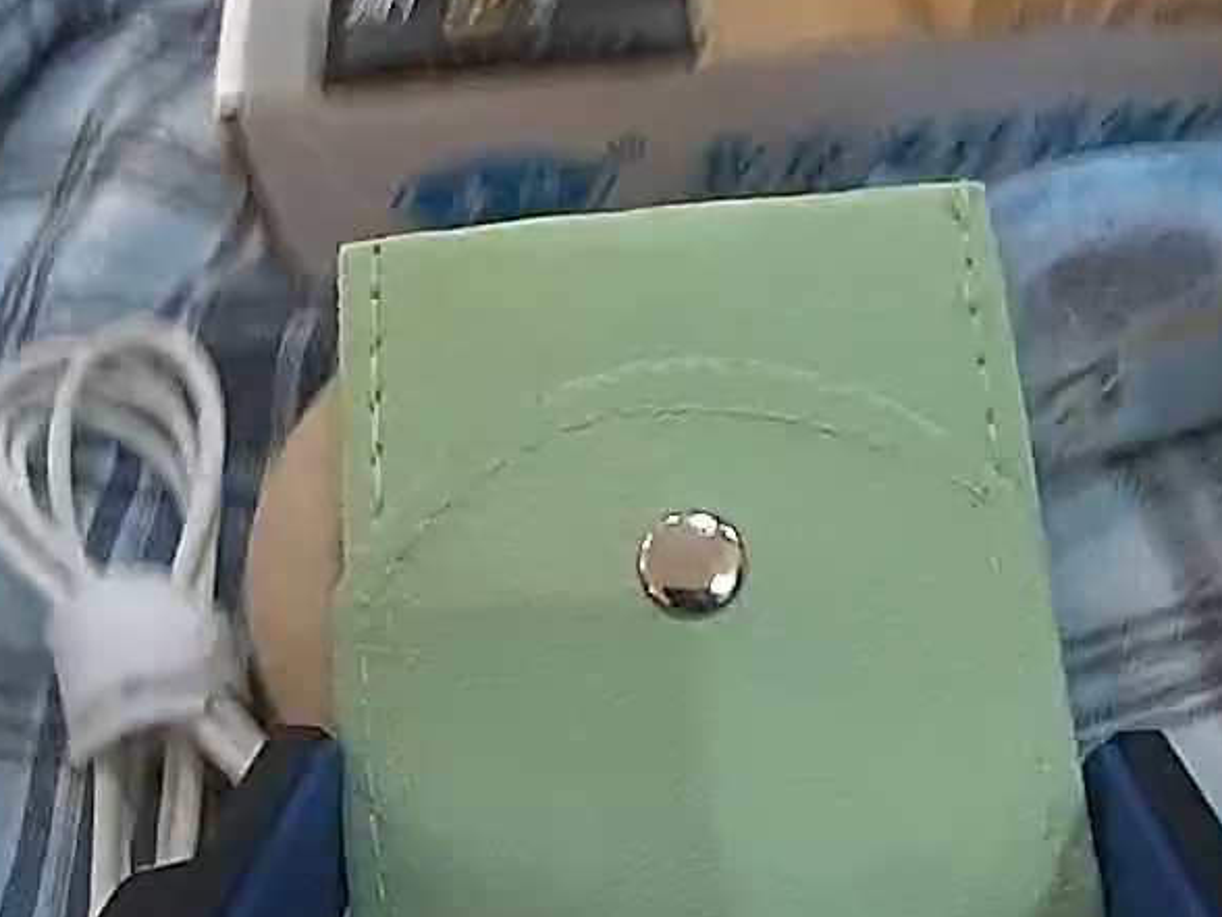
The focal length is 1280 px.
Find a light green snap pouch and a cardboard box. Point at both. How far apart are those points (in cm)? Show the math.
Light green snap pouch: pixel (709, 695), depth ~ 11.3 cm
Cardboard box: pixel (512, 165), depth ~ 17.9 cm
Difference across the image ~ 6.7 cm
Depth difference = 17.9 - 11.3 = 6.6 cm
Total distance = sqrt(difference across the image**2 + depth difference**2) = sqrt(6.7**2 + 6.6**2) = 9.4 cm
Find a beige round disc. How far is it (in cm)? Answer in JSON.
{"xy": [302, 549], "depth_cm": 14.8}
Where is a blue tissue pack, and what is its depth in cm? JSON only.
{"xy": [1177, 300], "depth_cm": 16.3}
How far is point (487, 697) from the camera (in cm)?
11.3
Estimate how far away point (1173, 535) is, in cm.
16.8
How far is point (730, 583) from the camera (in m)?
0.12
